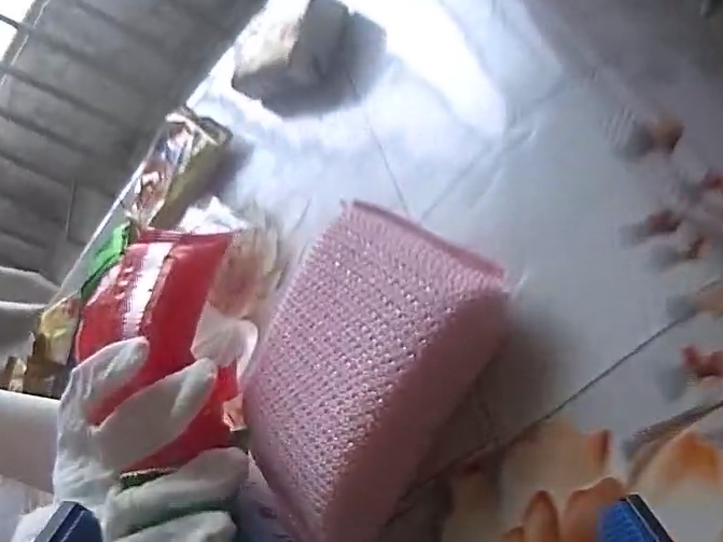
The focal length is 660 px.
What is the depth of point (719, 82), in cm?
18.8
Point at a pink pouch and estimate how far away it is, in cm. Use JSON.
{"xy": [388, 323], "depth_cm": 20.4}
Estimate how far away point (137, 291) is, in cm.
25.2
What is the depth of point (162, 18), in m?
1.837
